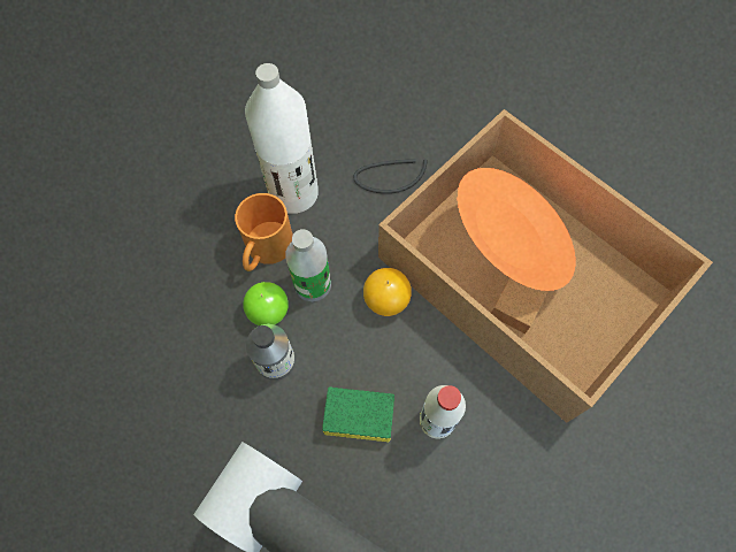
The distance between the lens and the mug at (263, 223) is 1.100 metres.
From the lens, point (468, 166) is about 1.086 metres away.
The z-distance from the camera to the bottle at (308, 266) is 0.930 metres.
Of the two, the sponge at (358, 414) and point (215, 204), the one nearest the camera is the sponge at (358, 414).
